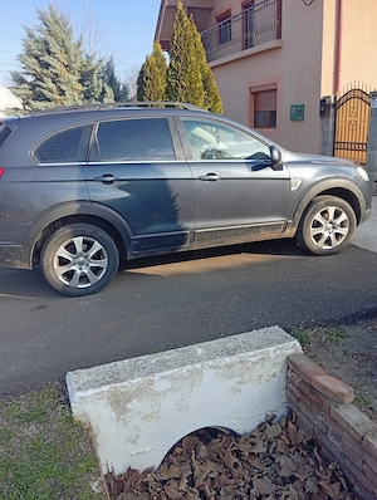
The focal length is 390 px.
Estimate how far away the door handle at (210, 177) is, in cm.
381.3
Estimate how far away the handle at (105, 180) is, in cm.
355.2
